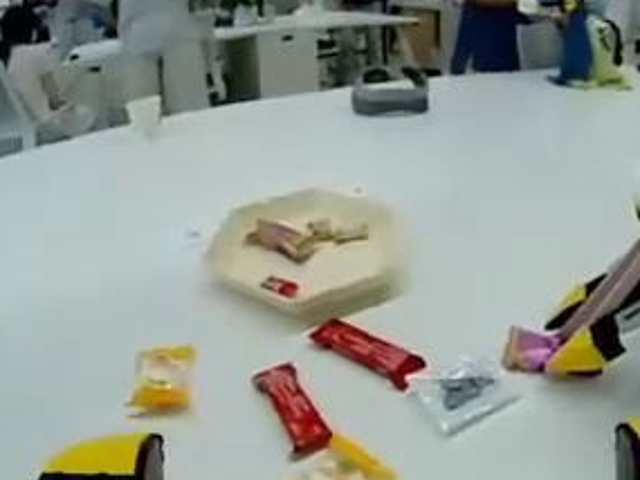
Which has more distance from the camera: point <349, 117> or point <23, 140>?
=> point <23, 140>
By what amount is point <587, 66> deeper than point <412, 135>?
=> about 0.350 m
What depth does the camera see point <497, 429> at?
=> about 0.309 m
Now find how far point <349, 117> is from point <580, 460>.
=> about 0.818 m
Measured from the camera, is point <596, 34> farther than point <580, 460>? Yes or no?
=> yes
Compute the norm of the vector from point <587, 66> to point <23, 140>.
=> about 2.344 m
Point <497, 429> and point <596, 34>: distance?
=> about 1.381 m
